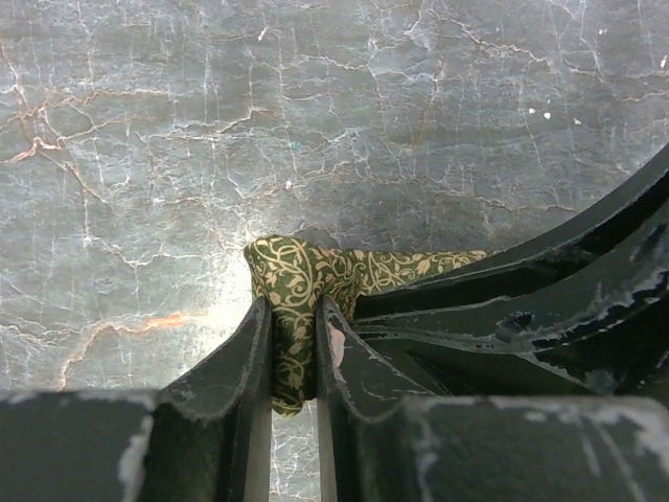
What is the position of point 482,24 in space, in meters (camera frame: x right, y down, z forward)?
(0.067, -0.104, 0.212)

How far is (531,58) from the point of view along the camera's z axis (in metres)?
0.21

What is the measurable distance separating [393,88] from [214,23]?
0.295ft

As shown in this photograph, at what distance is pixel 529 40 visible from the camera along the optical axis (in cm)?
21.2

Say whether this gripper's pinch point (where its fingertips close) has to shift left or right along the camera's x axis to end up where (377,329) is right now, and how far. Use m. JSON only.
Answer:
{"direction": "right", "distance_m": 0.027}

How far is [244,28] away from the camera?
21.0 centimetres

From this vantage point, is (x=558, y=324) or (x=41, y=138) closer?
(x=558, y=324)

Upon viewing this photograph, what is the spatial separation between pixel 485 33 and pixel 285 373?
0.589 feet

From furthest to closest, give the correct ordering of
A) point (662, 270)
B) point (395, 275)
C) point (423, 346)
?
point (395, 275) → point (423, 346) → point (662, 270)

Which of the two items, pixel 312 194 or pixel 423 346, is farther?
pixel 312 194

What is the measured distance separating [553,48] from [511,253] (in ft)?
0.43

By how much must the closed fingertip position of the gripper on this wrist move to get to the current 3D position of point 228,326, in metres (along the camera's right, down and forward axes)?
(-0.037, 0.016, 0.060)

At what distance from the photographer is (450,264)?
201 mm

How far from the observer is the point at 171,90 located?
20.9 cm

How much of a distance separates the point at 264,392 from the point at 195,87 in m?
0.17

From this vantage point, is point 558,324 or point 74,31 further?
point 74,31

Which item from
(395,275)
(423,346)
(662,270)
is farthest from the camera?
(395,275)

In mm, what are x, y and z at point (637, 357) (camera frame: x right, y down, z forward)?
(49, 17, 77)

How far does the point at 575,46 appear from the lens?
0.697ft

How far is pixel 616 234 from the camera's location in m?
0.11

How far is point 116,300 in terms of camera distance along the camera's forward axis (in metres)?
0.21

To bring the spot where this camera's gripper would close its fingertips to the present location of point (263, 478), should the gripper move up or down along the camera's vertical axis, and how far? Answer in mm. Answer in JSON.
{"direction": "down", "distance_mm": 28}

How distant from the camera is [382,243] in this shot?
0.688 ft

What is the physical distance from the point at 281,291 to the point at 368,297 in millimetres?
52

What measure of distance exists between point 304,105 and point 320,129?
1.4 cm

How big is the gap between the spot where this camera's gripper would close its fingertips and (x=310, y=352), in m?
0.02

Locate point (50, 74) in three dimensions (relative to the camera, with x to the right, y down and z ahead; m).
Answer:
(-0.138, -0.085, 0.208)
